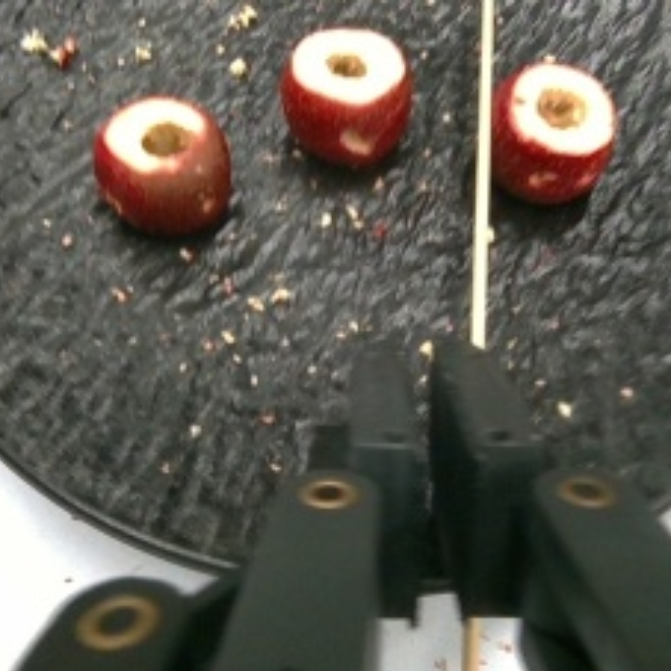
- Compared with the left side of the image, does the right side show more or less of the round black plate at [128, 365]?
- Less.
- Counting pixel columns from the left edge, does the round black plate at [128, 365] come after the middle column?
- No.
